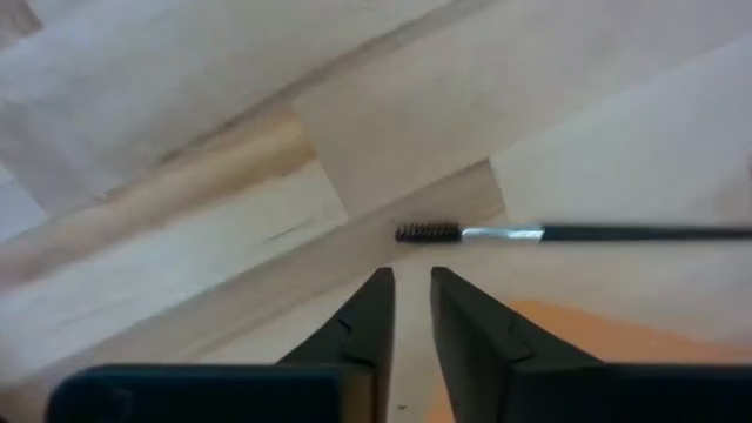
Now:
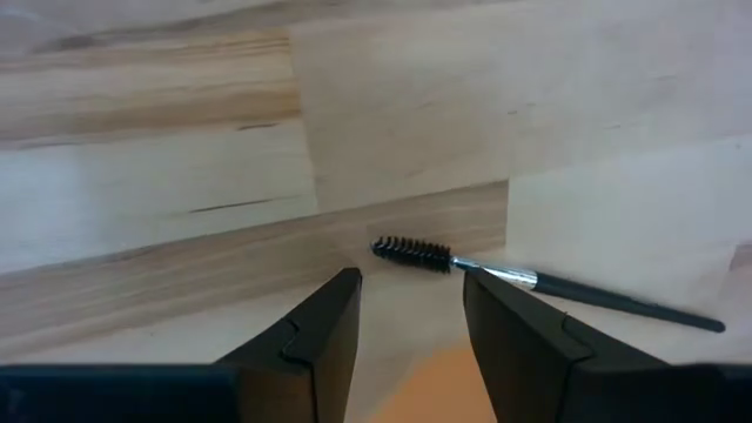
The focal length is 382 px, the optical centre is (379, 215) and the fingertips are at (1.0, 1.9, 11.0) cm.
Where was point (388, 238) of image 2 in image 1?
[404, 227]
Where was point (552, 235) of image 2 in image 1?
[546, 191]
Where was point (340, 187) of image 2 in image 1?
[361, 196]
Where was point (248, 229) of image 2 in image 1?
[306, 243]
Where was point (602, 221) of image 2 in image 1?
[588, 168]
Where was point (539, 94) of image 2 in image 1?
[492, 84]
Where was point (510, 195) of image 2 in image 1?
[494, 170]
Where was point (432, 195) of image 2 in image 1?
[432, 185]
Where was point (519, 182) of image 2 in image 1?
[499, 157]
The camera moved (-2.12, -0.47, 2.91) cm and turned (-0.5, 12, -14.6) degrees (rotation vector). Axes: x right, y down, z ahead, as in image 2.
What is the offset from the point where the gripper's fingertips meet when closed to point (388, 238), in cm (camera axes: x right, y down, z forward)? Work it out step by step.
Match in image 1: (404, 227)
Lens distortion: small
Corrected for the turn = (404, 227) rotated by (0.5, -12, 14.6) degrees = (321, 220)
Disparity in x = 321 - 388 = -67 px
Pixels from centre = 321 - 379 = -58 px
Depth = (focal length × move right - pixels from centre × move ahead) / disparity = (382 × (-2.12) - (-58) × 2.91) / (-67) = (-809.84 - (-168.78)) / (-67) = -641.06 / (-67) = 9.6 cm
Right of the camera = (x - centre x) × depth / focal length = (388 - 379) × 9.6 / 382 = 0.2 cm
Down from the camera = (y - centre y) × depth / focal length = (238 - 215) × 9.6 / 382 = 0.6 cm
From the fingertips = (right, down, depth) - fingertips = (0.2, 0.6, 9.6) - (1.0, 1.9, 11.0) = (-0.8, -1.3, -1.4) cm
Would closing now pinch that exact spot? maybe
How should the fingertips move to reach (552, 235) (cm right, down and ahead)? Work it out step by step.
Match in image 1: (546, 191)
Lens distortion: small
Corrected for the turn = (546, 191) rotated by (0.5, -12, 14.6) degrees = (459, 220)
Disparity in x = 459 - 552 = -93 px
Pixels from centre = 459 - 379 = 80 px
Depth = (focal length × move right - pixels from centre × move ahead) / disparity = (382 × (-2.12) - 80 × 2.91) / (-93) = (-809.84 - 232.8) / (-93) = -1042.64 / (-93) = 11.2 cm
Right of the camera = (x - centre x) × depth / focal length = (552 - 379) × 11.2 / 382 = 5.1 cm
Down from the camera = (y - centre y) × depth / focal length = (235 - 215) × 11.2 / 382 = 0.6 cm
From the fingertips = (right, down, depth) - fingertips = (5.1, 0.6, 11.2) - (1.0, 1.9, 11.0) = (4.1, -1.3, 0.2) cm
Would closing now pinch that exact spot? maybe
